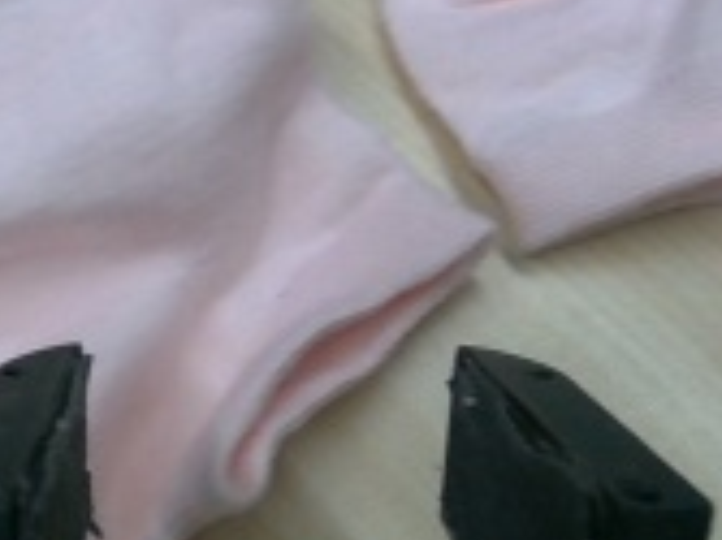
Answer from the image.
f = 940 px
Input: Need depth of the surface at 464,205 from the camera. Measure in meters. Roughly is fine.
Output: 0.16 meters
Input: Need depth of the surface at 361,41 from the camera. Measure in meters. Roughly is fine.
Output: 0.17 meters
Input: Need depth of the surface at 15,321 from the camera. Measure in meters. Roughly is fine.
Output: 0.12 meters
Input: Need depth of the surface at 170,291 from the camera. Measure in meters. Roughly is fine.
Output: 0.13 meters
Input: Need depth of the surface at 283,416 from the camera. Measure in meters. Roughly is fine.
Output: 0.13 meters
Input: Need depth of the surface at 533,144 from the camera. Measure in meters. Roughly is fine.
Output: 0.15 meters
